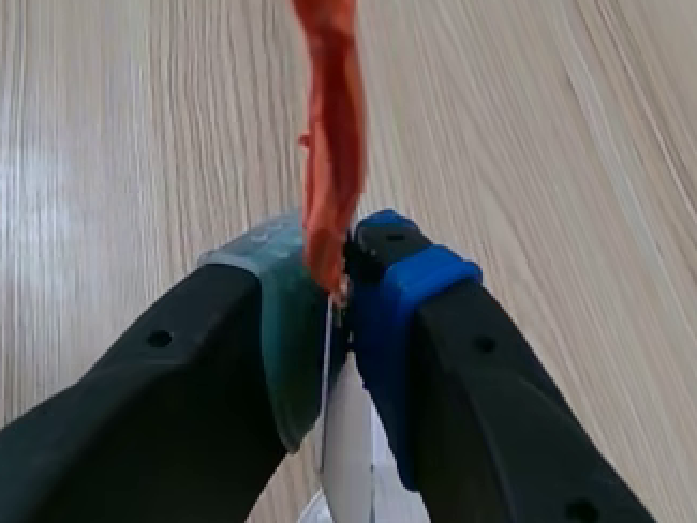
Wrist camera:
The camera depth at point [50, 451] is 7.4 centimetres.
Comparing point [432, 256] with point [627, 305], the nearer to the camera is point [432, 256].
Comparing how far point [511, 97] and point [646, 481] are from the camera, the nearer is point [646, 481].
